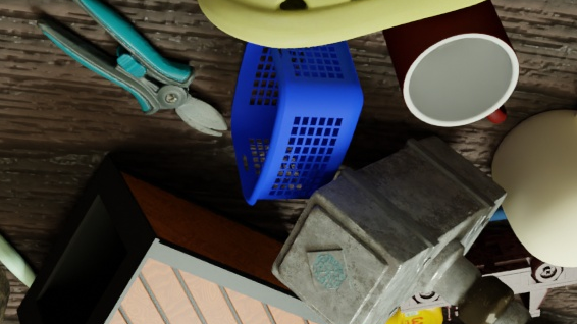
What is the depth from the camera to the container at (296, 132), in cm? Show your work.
Edge pixels: (296, 48), (296, 199)
Actual size across the line of sight ~ 9.9 cm
Apparent size = 199 - 48 = 151 px
Focal length ~ 940 px
Depth = focal length * actual size / apparent size = 940 * 9.9 / 151 = 61.6 cm
